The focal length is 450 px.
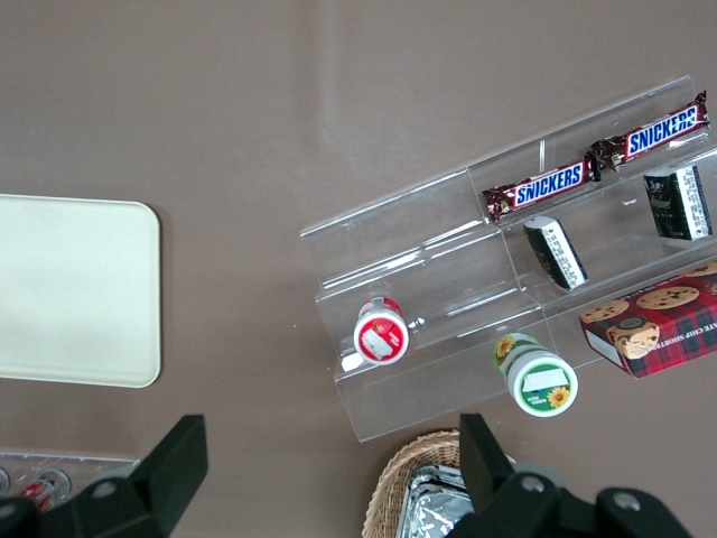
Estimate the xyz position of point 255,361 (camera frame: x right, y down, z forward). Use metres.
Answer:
(-0.149, 0.131, 0.606)

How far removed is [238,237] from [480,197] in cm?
31.6

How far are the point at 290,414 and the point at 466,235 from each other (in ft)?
1.113

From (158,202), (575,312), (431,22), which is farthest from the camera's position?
(158,202)

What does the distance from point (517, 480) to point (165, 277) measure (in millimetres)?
584

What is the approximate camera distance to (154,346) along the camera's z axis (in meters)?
0.610

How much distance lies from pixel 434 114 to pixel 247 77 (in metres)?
0.237

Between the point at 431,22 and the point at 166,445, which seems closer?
the point at 166,445

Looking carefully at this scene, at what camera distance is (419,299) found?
0.581 m

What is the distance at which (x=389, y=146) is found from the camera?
0.558m

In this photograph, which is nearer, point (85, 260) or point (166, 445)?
point (166, 445)

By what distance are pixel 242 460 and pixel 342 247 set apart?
1.098 ft

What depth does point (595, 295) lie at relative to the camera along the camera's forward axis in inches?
20.29

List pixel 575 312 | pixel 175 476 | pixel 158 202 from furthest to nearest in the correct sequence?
pixel 158 202
pixel 575 312
pixel 175 476

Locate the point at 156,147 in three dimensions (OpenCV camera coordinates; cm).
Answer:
(-27.0, -15.3, 57.6)

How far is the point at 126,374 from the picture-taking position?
62.0cm

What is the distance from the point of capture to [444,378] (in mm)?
526

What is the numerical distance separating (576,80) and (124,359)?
690mm

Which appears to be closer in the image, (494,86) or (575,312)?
(575,312)

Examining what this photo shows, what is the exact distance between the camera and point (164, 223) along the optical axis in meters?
0.590

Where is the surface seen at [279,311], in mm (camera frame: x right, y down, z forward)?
(-115, 61, 594)

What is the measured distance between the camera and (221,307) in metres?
0.599

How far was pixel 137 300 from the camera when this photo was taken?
1.984 ft
